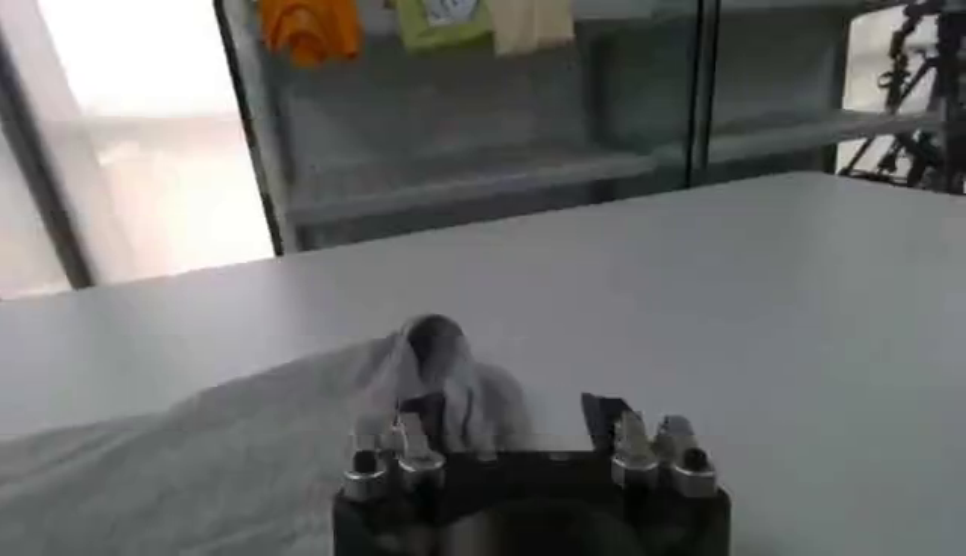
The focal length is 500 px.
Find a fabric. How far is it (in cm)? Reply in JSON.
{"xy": [427, 35], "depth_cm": 100.1}
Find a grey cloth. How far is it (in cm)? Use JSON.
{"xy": [209, 478], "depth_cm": 24.2}
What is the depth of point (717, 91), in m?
1.650
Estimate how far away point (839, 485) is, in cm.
21.4
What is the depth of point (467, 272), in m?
0.475
